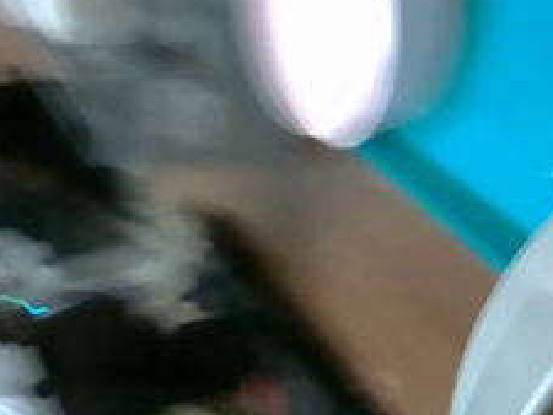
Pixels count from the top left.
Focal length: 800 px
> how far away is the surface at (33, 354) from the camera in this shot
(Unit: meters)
~0.495 m.
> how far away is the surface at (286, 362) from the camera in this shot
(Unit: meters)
~0.535 m.
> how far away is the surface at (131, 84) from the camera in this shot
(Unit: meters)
~0.467 m.
